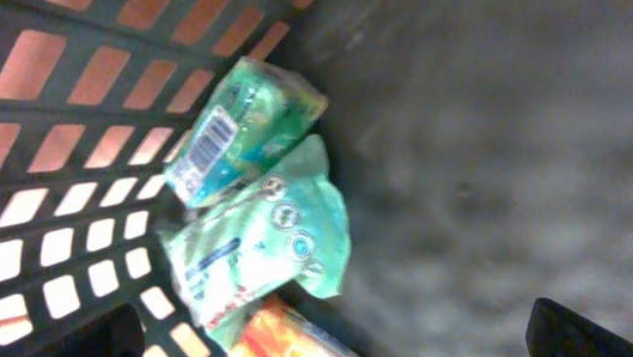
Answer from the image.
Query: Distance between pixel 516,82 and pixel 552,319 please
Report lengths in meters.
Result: Roughly 0.127 m.
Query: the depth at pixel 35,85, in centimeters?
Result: Roughly 12.8 cm.
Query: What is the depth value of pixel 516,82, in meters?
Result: Roughly 0.175 m.
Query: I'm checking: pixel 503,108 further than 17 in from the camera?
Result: No.
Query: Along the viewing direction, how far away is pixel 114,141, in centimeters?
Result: Roughly 17.3 cm.
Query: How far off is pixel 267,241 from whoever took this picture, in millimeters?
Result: Roughly 183 mm.
